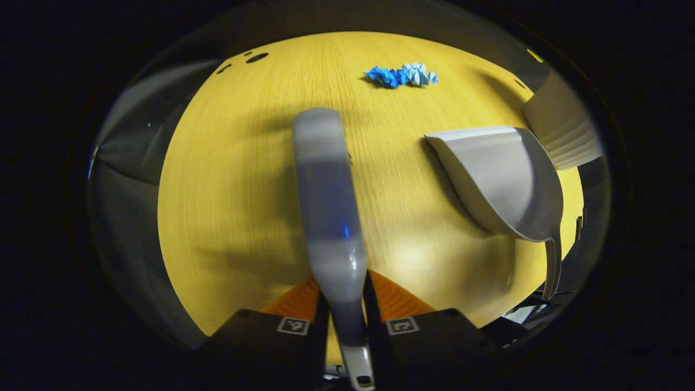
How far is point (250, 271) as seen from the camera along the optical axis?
0.14 m

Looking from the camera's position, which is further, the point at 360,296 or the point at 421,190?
the point at 421,190

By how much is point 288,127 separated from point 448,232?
202 mm

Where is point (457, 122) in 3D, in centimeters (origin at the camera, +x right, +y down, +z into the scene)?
(13.8, -10.8, 16.5)

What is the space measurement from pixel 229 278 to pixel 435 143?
0.27m

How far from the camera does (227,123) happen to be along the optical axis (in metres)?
0.17

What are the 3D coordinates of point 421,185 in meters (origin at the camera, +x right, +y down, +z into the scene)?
(0.070, -0.013, 0.153)

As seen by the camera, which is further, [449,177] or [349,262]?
[449,177]

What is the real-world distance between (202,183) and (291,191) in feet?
0.40

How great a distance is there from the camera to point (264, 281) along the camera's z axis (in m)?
0.14

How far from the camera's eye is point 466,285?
135 millimetres

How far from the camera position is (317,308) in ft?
0.28

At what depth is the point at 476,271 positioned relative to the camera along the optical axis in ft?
0.45

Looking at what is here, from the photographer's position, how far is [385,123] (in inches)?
6.44

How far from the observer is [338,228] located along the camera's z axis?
100 millimetres

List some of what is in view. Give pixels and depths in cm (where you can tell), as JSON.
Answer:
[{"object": "yellow desktop", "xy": [228, 179], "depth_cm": 15.4}, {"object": "grey dustpan", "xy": [499, 179]}, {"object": "grey small broom", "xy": [326, 201], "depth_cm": 10.2}]

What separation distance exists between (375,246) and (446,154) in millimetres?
118
